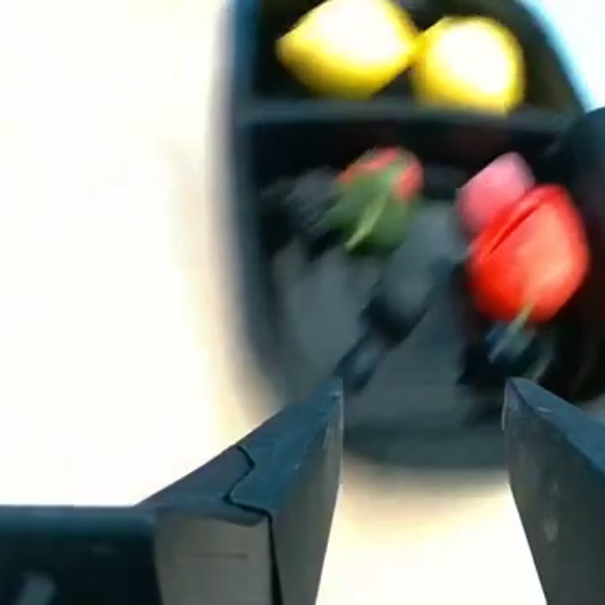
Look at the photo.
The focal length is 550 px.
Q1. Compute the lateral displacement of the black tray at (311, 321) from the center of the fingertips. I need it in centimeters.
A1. Left: 3.6 cm

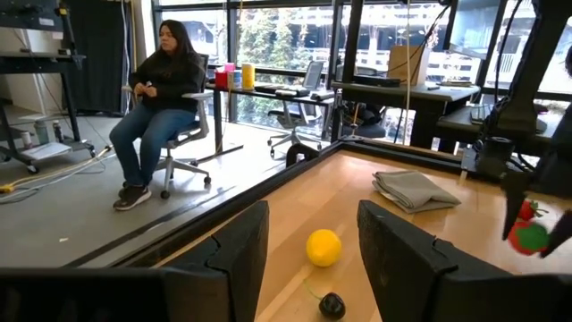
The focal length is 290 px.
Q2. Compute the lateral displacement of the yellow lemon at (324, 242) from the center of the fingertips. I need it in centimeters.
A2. Right: 3.3 cm

